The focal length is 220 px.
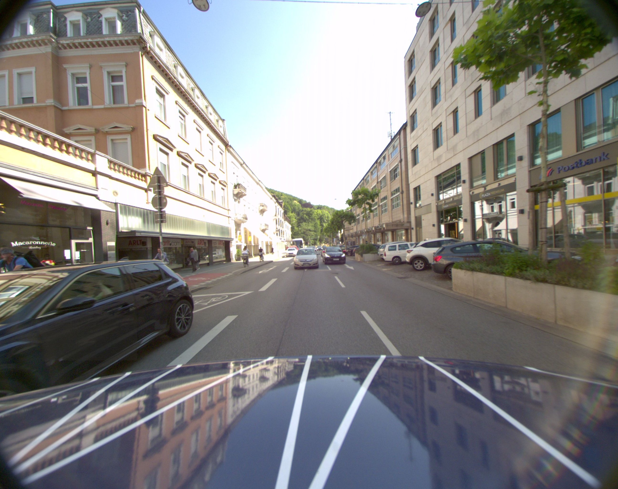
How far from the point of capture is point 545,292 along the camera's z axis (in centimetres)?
411

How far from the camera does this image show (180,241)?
1659 cm

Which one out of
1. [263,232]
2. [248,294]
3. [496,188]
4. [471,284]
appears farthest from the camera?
[263,232]

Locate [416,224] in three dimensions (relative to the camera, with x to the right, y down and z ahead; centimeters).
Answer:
(1362, -281, 2783)

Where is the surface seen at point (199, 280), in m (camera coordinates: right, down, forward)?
(-6.40, 1.95, 12.54)

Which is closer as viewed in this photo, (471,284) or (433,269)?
(471,284)

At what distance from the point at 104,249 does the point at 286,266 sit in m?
11.6

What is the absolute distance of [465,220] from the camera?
18.8 m

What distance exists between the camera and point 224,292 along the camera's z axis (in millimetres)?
9080

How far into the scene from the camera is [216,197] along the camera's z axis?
2354 centimetres

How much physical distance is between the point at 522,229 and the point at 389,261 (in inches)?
326

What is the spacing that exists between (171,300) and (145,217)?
40.2 ft

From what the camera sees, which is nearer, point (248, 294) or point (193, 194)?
point (248, 294)

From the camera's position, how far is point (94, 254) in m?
10.4

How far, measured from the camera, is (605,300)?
3306 millimetres

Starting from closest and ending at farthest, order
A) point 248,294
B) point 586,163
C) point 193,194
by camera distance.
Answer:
point 248,294, point 586,163, point 193,194

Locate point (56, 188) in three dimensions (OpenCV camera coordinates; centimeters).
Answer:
(-1019, -236, 872)

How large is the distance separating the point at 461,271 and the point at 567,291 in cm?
268

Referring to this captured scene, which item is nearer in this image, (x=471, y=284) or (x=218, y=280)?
(x=471, y=284)

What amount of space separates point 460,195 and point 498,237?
117 ft

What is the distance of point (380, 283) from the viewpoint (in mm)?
9550

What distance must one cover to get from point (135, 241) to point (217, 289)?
7497 millimetres

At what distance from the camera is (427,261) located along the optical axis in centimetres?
1118
